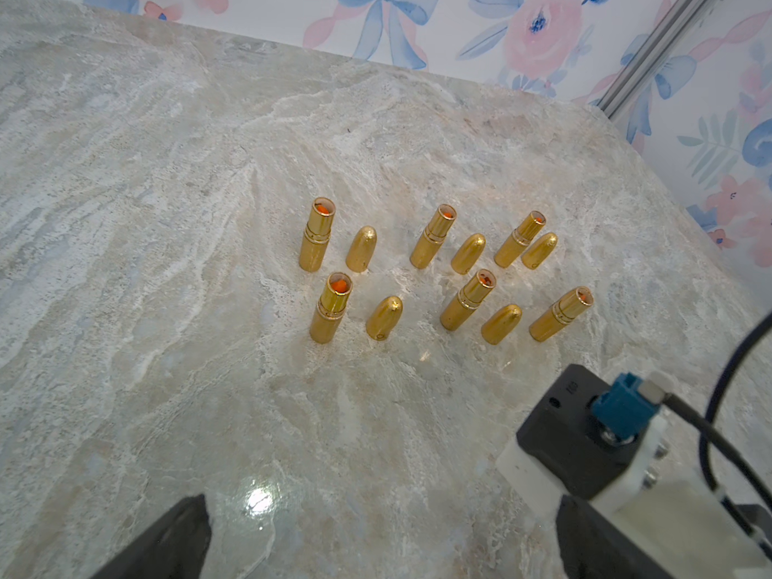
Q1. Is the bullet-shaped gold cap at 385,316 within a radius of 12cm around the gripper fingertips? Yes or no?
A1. no

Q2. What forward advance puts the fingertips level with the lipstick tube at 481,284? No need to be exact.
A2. 7in.

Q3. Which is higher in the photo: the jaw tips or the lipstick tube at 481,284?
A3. The lipstick tube at 481,284.

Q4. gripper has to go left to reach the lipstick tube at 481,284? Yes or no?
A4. no

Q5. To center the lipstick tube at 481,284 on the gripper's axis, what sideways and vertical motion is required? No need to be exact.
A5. Right 3in; down 1in.

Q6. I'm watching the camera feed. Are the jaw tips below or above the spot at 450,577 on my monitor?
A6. Above.

